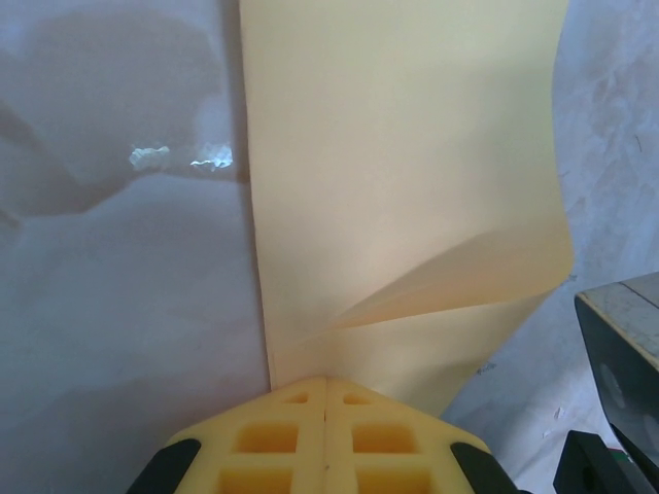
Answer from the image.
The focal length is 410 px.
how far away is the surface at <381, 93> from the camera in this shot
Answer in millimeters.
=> It's 84 millimeters away.
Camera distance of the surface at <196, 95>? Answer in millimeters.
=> That's 64 millimeters.
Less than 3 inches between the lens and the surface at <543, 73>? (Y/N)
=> N
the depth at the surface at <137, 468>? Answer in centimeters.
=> 7.3 centimeters, roughly.
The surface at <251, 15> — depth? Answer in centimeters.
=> 6.6 centimeters from the camera.
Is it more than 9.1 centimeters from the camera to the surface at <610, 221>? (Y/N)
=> Y
